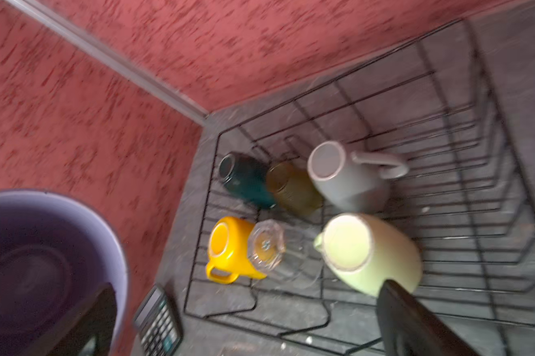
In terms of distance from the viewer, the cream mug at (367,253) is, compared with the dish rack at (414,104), closer.
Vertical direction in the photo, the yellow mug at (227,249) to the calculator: down.
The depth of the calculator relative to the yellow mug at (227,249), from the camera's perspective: farther.
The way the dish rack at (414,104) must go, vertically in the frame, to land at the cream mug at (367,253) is down.
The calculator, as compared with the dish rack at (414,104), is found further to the left in the image.
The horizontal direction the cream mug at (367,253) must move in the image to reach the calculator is left.
